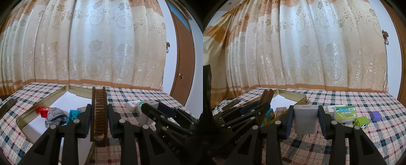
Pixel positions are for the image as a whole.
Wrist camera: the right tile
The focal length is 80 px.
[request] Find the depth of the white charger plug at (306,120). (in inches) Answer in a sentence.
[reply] In camera coordinates, the white charger plug at (306,120) has a depth of 4.3 inches.
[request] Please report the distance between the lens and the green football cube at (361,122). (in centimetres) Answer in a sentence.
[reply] Seen from the camera, the green football cube at (361,122) lies at a depth of 16.0 centimetres.
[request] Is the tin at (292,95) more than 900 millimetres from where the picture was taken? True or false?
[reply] False.
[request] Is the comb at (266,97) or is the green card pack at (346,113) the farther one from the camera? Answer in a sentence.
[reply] Of the comb at (266,97) and the green card pack at (346,113), the one with the larger depth is the green card pack.
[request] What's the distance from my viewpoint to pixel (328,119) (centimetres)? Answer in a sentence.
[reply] From the viewpoint of this photo, pixel (328,119) is 8.6 centimetres away.
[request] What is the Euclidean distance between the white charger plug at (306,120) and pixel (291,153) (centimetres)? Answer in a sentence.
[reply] A straight line from the white charger plug at (306,120) to pixel (291,153) would be 11.2 centimetres long.
